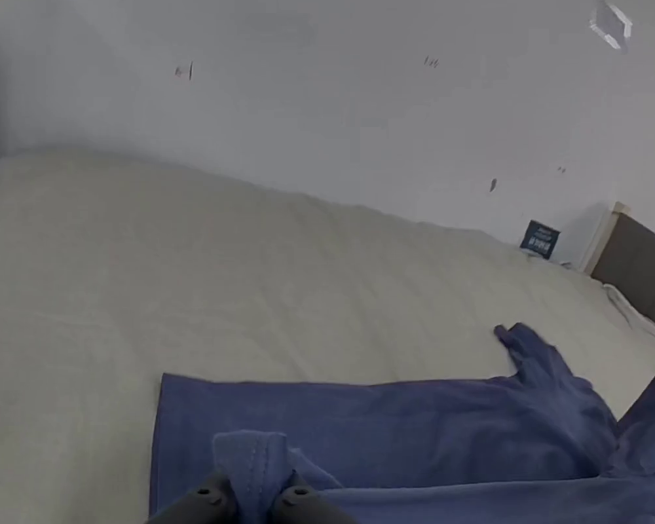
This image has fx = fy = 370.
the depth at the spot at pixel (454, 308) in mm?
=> 601
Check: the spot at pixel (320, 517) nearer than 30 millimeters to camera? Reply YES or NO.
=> NO
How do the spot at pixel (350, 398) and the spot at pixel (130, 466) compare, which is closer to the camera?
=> spot at pixel (130, 466)
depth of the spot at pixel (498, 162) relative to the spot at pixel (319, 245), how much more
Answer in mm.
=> 487
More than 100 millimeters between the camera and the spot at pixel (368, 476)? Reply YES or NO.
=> YES
